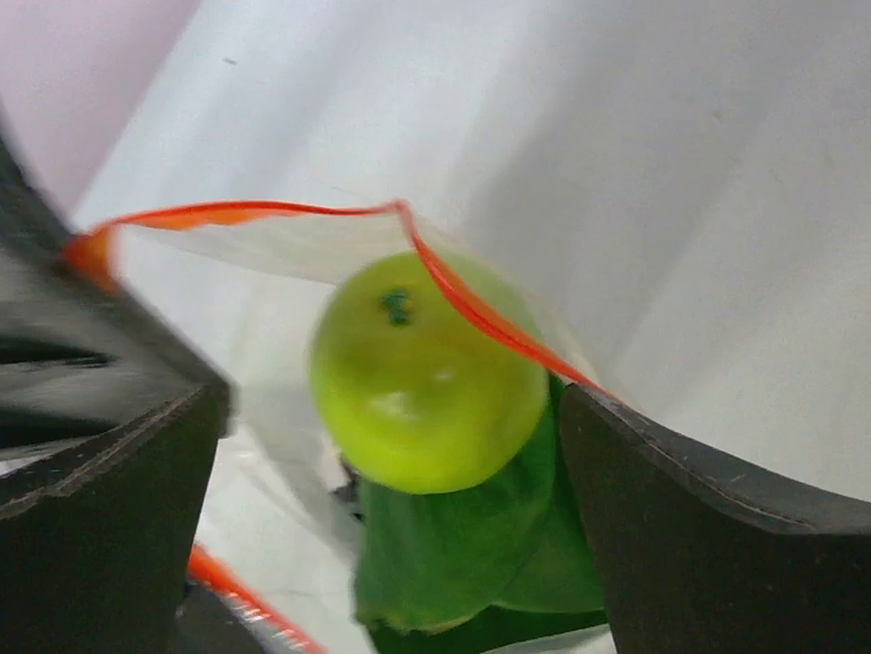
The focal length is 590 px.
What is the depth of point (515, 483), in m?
0.201
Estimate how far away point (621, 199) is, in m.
0.395
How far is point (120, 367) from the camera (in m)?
0.147
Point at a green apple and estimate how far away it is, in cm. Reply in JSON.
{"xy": [430, 398], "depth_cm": 17.4}
